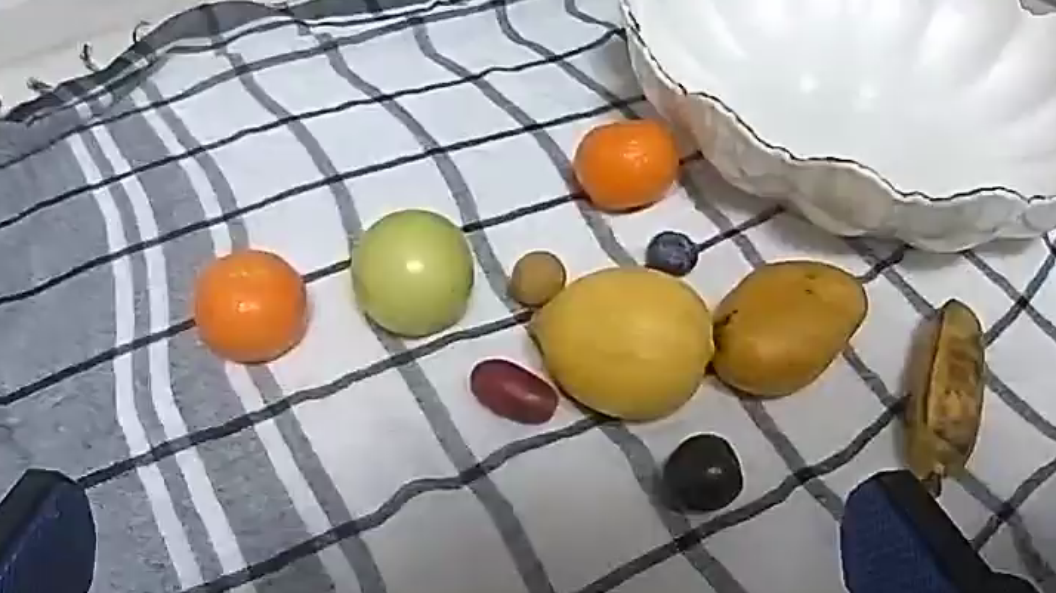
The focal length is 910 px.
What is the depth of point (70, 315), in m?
0.378
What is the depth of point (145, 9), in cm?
59.9
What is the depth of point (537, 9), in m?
0.582
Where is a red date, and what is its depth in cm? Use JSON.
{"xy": [512, 391], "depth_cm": 32.7}
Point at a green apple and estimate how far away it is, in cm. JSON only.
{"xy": [413, 272], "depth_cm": 34.4}
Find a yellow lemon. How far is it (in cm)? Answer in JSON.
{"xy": [623, 343], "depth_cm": 30.5}
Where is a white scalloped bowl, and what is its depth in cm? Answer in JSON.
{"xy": [879, 87], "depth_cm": 50.5}
